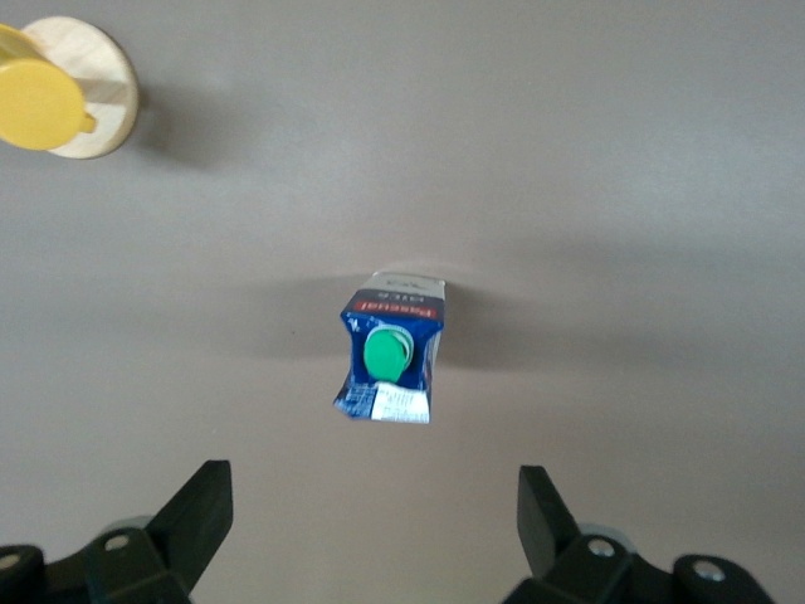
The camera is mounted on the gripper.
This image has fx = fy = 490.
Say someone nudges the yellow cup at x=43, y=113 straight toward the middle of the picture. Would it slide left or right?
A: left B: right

B: right

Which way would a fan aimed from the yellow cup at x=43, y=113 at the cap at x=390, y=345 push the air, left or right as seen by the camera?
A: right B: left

A: right

